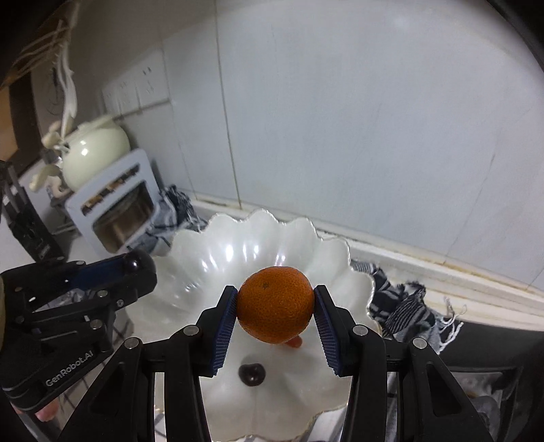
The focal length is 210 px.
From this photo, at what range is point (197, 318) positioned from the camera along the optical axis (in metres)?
0.247

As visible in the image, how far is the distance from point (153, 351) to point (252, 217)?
9.65 inches

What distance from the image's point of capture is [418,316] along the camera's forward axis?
19.4 centimetres

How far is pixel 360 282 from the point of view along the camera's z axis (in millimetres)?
219

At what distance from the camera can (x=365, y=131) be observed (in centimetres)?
18.8

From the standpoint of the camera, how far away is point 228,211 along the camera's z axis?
0.352 metres

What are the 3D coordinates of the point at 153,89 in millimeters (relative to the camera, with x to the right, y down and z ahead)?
(-200, -238, 240)

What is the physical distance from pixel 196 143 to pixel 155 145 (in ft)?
0.377

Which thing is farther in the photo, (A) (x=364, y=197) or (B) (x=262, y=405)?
(A) (x=364, y=197)

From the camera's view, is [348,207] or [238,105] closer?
[238,105]

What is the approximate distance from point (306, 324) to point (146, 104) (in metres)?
0.406

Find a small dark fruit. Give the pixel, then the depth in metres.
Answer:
(251,374), 0.180 metres

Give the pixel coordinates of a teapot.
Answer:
(95,157)

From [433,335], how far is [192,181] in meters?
0.447

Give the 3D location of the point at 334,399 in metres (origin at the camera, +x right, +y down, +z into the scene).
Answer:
(0.051, 0.143, 0.134)

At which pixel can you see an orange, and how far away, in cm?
[275, 304], 10.0 cm

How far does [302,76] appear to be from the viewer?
0.174 meters

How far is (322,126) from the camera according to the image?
206mm

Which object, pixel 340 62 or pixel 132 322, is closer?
pixel 340 62

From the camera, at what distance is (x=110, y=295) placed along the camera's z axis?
0.091 meters
